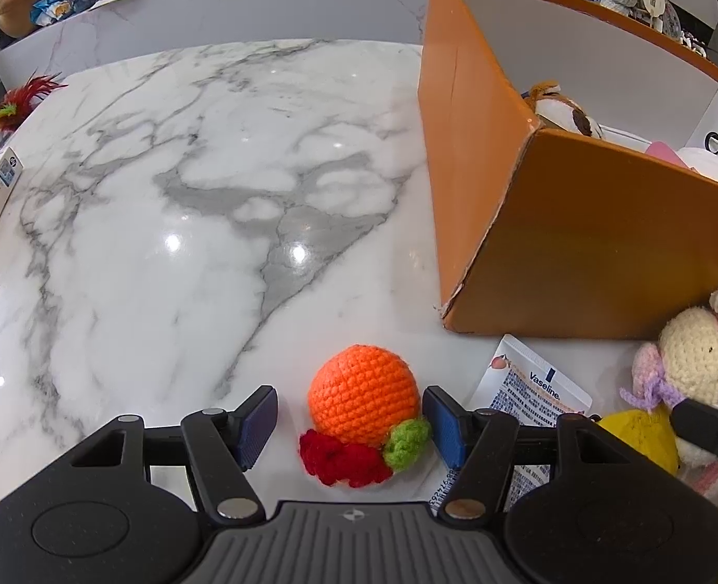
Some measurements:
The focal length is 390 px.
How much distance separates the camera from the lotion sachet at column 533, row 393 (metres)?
Roughly 0.156 m.
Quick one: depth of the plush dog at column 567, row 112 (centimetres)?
Its depth is about 18.8 cm.
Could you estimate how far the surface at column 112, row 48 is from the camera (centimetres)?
113.2 cm from the camera.
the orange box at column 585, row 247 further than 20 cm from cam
no
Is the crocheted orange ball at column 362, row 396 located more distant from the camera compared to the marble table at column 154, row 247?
no
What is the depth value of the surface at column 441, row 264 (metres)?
Its depth is about 0.189 m.
